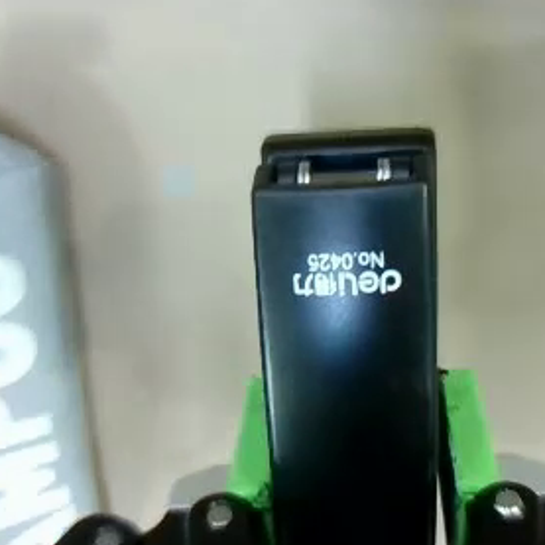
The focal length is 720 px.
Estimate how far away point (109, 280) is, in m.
0.217
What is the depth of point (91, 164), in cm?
20.1
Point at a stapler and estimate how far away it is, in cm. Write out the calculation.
Location: (345, 327)
Edge pixels: (263, 403), (438, 400)
Size in the image = sqrt((438 - 263)^2 + (403 - 400)^2) = 175 px
True size ≈ 2.7 cm
Distance from the camera = focal length * true size / size in the image = 720 * 2.7 / 175 = 11.1 cm
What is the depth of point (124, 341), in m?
0.225
